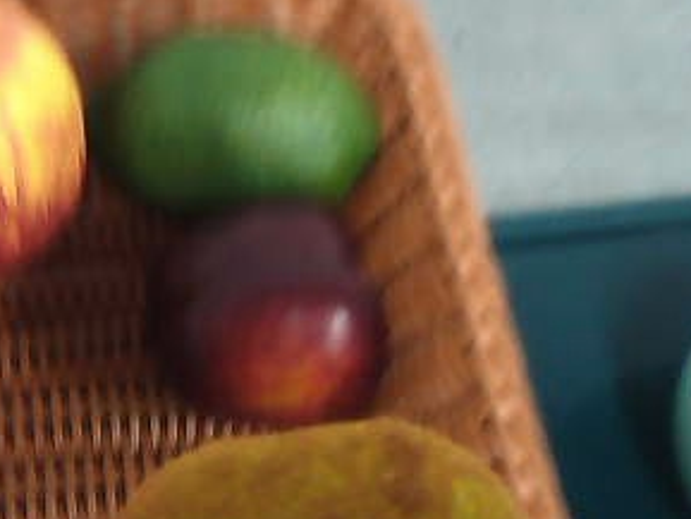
(1) Please estimate how far the spot at column 326, row 281 lies from the spot at column 371, row 319. [millimeters] Roughly is fine. Digits only.
Solution: 16
(2) Given 400 millimetres, is the spot at column 204, row 316 nearer the camera than that?
Solution: Yes.
(3) What distance is there between the spot at column 173, row 166 and the spot at column 32, row 132? [millimeters] Roughly is fine. Digits only.
Solution: 44
(4) How far away from the viewer does the spot at column 395, row 175 sit? [millimeters] Roughly is fine. Digits only.
Solution: 309
(5) What depth would a depth sensor at the camera report for the spot at column 326, row 281? [millimeters] Roughly is fine. Digits only.
Solution: 265
(6) Which would the camera see as farther away: the spot at column 254, row 441 or the spot at column 371, row 319?
Solution: spot at column 371, row 319
(7) Work out how far the spot at column 32, row 132 is from the camera's viewpoint. [millimeters] Roughly is fine. Digits only.
Solution: 263
